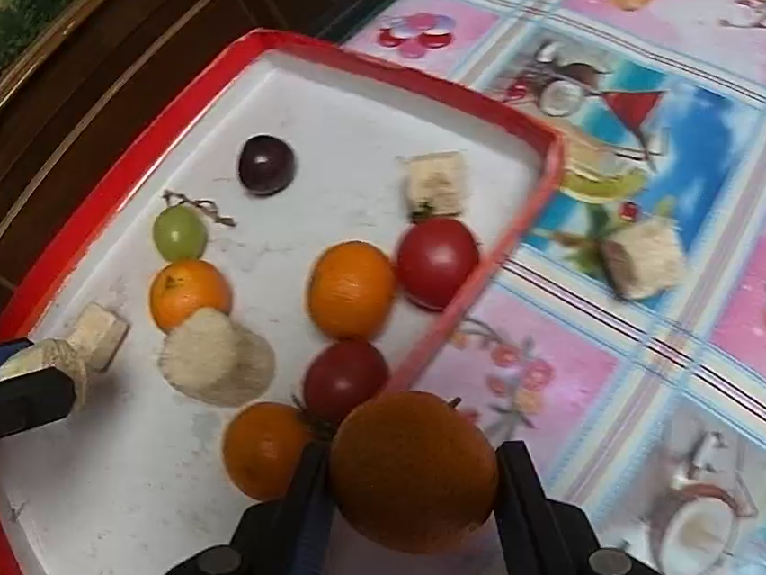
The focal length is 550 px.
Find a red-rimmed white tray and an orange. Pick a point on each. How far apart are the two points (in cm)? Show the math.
Red-rimmed white tray: at (109, 497), depth ≈ 20.7 cm
Orange: at (353, 282), depth ≈ 18.3 cm
Difference across the image ≈ 14.4 cm
Depth difference = 20.7 − 18.3 = 2.4 cm
Straight-line distance = √(difference across the image² + depth difference²) = √(14.4² + 2.4²) = 14.6 cm
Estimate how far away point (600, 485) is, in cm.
16.4
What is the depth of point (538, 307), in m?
0.198
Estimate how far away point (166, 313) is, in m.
0.206
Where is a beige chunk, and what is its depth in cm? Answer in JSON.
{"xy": [218, 363], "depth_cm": 19.0}
